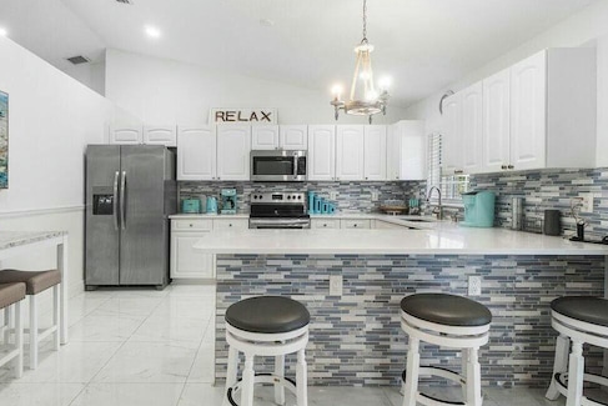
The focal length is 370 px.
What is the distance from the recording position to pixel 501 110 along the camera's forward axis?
9.68ft

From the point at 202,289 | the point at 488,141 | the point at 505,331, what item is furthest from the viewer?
the point at 202,289

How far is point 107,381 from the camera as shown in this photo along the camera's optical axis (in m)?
2.29

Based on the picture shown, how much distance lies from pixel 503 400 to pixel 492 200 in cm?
171

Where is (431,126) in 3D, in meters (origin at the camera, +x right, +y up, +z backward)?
(1.54, 0.94, -4.79)

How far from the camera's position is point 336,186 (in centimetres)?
559

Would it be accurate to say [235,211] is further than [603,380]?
Yes

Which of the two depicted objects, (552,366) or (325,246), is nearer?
(325,246)

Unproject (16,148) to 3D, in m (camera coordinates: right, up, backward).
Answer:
(-2.48, 0.47, -3.02)

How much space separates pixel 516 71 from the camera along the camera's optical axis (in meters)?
2.80

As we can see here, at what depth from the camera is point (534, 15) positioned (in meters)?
2.84

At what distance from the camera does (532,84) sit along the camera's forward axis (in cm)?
265

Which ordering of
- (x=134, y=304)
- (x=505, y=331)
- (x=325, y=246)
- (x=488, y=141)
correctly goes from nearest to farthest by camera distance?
(x=325, y=246), (x=505, y=331), (x=488, y=141), (x=134, y=304)

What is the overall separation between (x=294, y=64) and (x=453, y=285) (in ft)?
11.0

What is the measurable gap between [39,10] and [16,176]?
7.53 feet

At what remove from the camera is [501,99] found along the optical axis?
295cm

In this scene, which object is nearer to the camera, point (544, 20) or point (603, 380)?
point (603, 380)

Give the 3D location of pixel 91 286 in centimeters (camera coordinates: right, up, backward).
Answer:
(-260, -103, -435)

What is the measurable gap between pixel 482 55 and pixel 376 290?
2.52 metres

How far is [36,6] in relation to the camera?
3.97m

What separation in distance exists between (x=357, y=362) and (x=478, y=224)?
1816 millimetres

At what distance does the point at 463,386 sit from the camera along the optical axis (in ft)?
7.08

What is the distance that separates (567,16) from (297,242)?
97.8 inches
